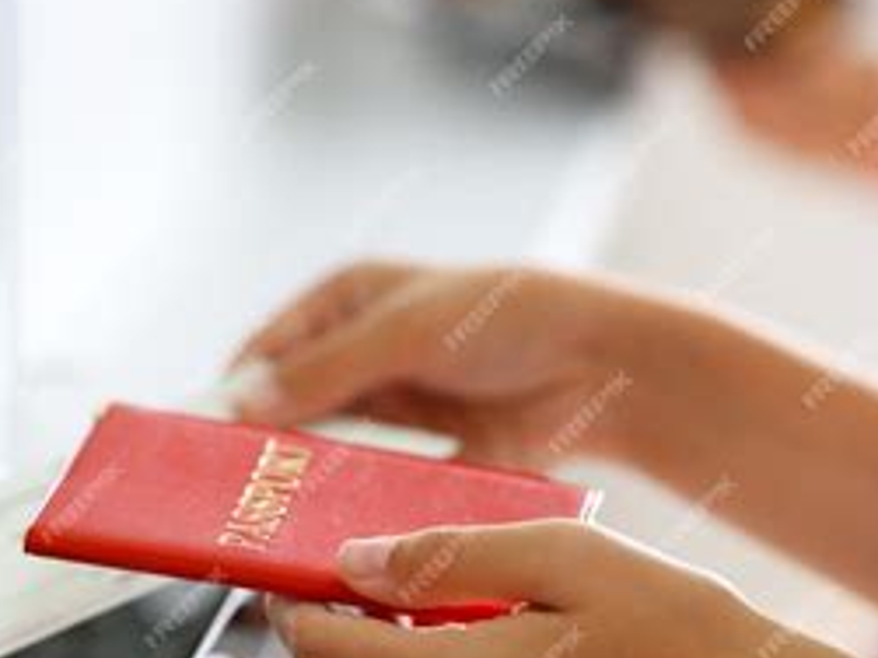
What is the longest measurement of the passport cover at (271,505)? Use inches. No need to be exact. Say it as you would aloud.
five inches

